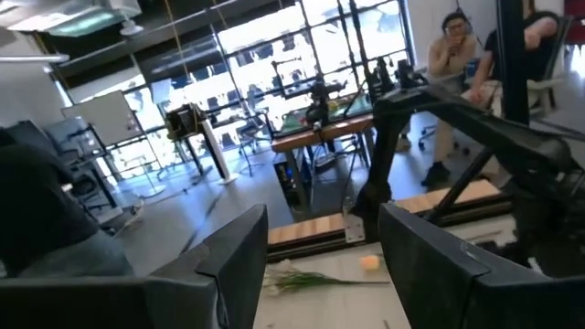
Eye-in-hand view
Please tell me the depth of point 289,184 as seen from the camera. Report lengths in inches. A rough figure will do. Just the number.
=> 117
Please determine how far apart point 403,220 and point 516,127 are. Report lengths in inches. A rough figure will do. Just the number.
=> 18
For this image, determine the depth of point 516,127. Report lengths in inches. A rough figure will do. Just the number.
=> 17
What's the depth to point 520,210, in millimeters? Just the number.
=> 455
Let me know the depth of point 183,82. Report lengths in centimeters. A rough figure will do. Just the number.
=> 445
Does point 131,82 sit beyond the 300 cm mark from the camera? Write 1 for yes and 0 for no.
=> 1
